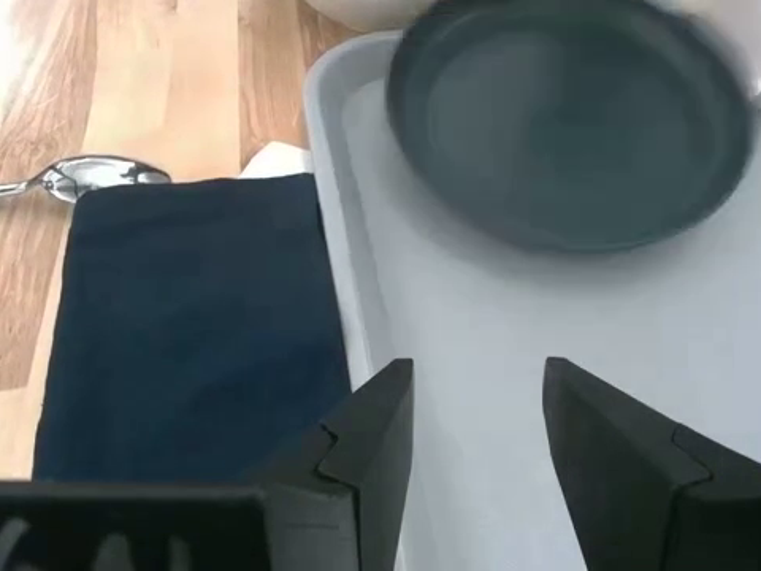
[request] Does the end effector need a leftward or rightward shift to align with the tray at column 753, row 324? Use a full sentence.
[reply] The lateral correction needed for the tray at column 753, row 324 is to the right.
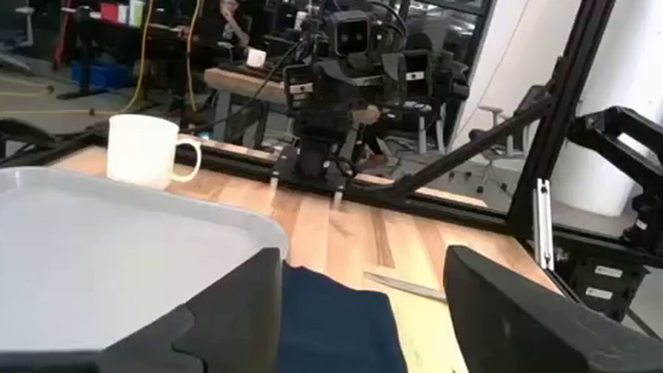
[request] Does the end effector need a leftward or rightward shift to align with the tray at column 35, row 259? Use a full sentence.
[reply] The lateral correction needed for the tray at column 35, row 259 is to the left.
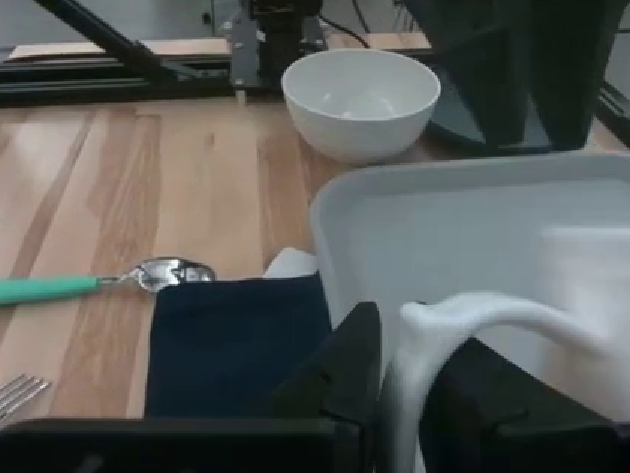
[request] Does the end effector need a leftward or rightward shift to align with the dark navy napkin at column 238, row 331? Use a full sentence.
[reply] The lateral correction needed for the dark navy napkin at column 238, row 331 is to the left.
